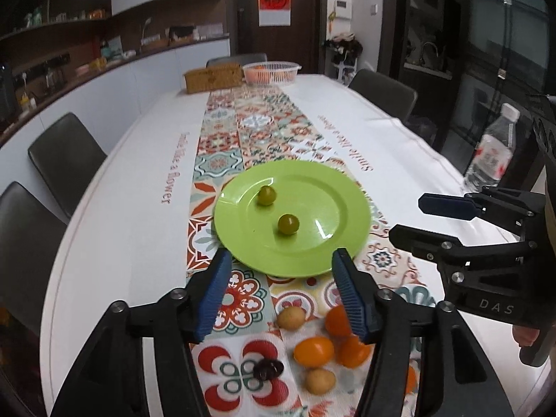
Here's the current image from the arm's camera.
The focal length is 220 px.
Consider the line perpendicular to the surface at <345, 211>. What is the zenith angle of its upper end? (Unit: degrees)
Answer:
About 29°.
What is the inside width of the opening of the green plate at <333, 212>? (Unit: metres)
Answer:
About 0.193 m.
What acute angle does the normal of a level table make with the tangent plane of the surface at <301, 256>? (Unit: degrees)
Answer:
About 66°.
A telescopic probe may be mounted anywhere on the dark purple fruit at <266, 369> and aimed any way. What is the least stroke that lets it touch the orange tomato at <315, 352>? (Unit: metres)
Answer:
About 0.012 m.
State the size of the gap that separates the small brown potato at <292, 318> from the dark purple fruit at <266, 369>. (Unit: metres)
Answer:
About 0.036 m.
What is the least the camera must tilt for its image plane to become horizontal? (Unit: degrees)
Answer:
About 44°.
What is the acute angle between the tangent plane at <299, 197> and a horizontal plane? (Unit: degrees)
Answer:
About 3°.
